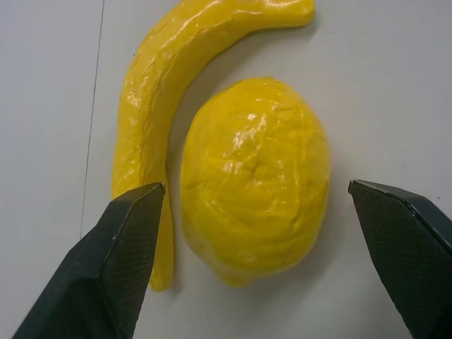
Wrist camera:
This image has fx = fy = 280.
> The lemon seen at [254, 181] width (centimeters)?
4.7
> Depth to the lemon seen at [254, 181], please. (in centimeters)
7.6
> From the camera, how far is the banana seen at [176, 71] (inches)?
5.0
